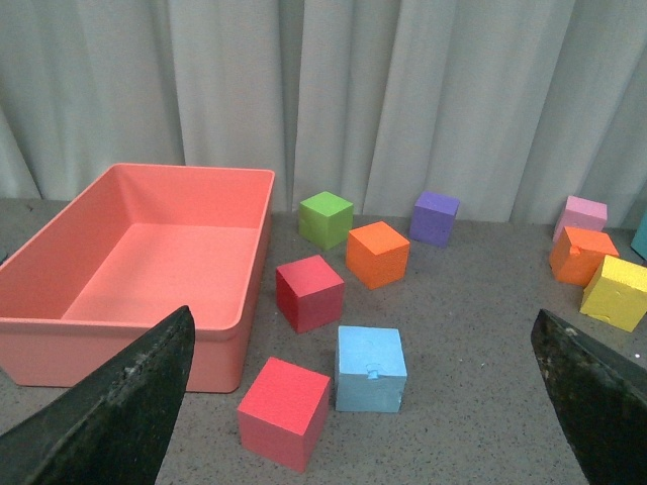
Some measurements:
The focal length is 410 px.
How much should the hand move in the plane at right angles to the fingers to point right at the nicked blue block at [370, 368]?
3 cm right; 21 cm down.
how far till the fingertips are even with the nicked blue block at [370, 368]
Approximately 18 cm.
